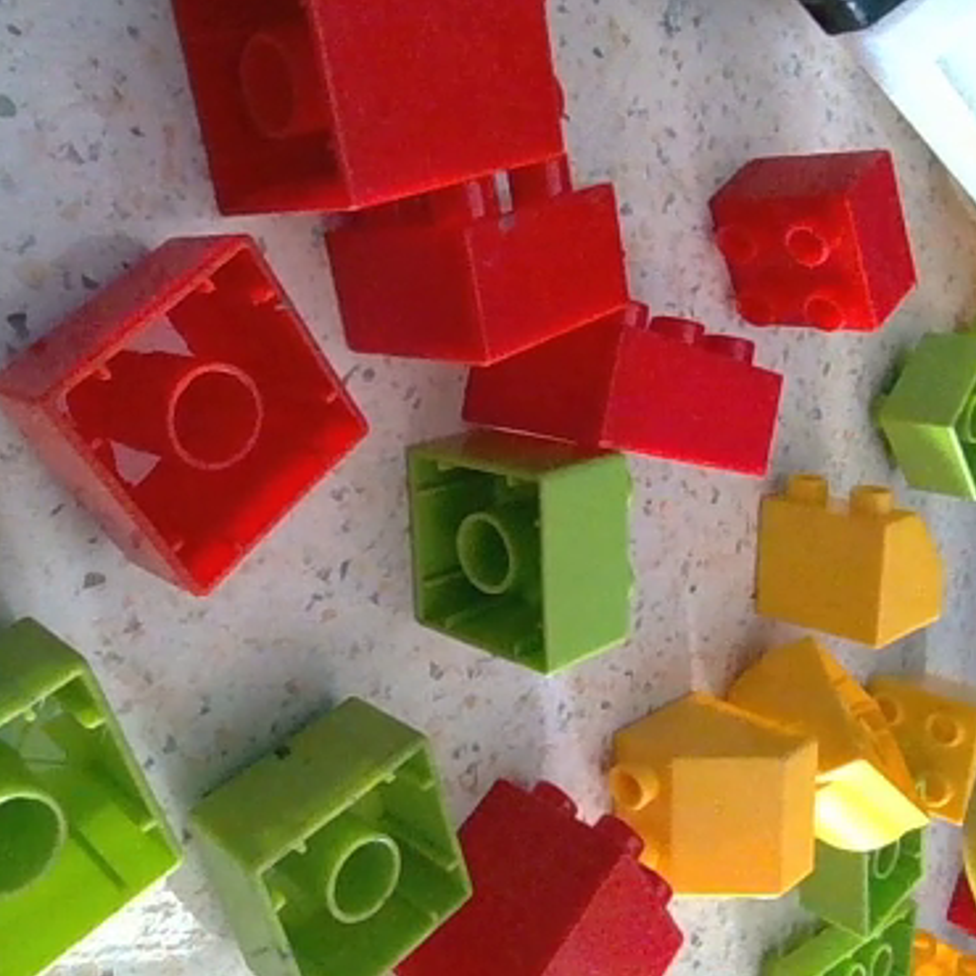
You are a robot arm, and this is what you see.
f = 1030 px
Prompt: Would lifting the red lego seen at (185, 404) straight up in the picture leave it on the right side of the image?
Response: No

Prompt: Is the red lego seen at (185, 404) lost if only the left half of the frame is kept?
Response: No

